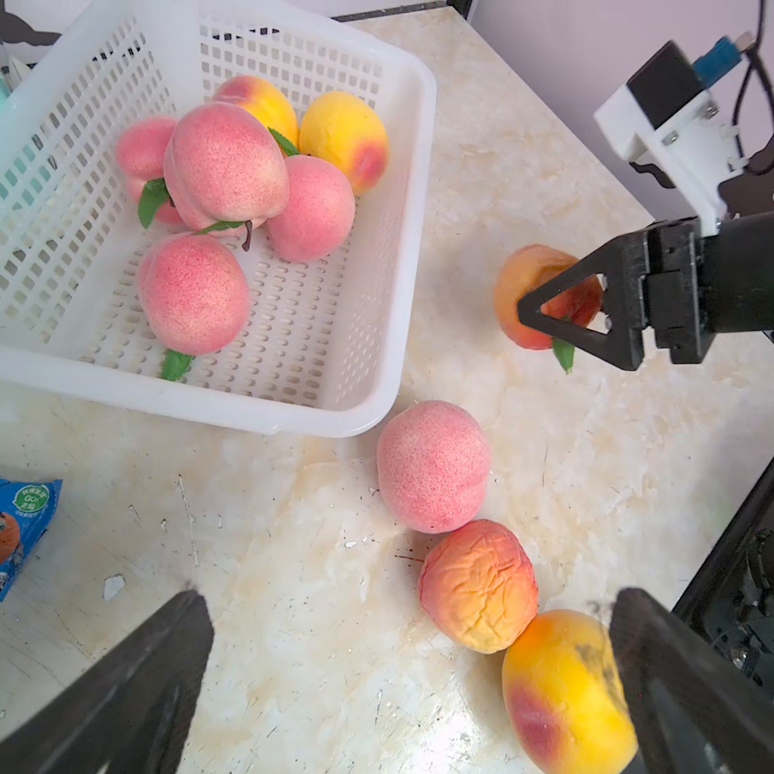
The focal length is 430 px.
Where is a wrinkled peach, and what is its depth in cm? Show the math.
Position in the image: (475, 587)
Endpoints: (435, 622), (526, 555)
Span in pixels = sqrt((526 - 435)^2 + (622 - 555)^2) = 113 px
Real span: about 6.8 cm
Depth = focal length * real span / span in pixels = 430 * 6.8 / 113 = 25.9 cm
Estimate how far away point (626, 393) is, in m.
0.434
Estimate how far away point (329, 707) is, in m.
0.267
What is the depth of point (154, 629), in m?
0.079
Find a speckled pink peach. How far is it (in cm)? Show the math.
Position in the image: (432, 444)
Endpoints: (378, 466), (489, 466)
Span in pixels = 489 - 378 = 111 px
Real span: about 7.2 cm
Depth = focal length * real span / span in pixels = 430 * 7.2 / 111 = 27.9 cm
